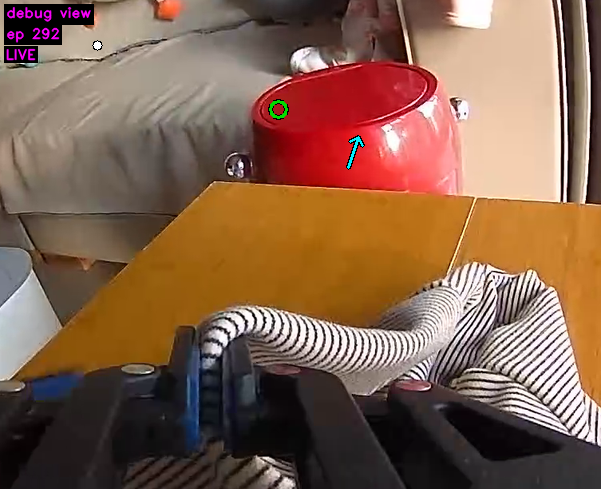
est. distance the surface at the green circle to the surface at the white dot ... 132 cm
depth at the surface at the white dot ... 175 cm
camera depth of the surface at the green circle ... 68 cm
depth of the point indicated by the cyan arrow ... 60 cm
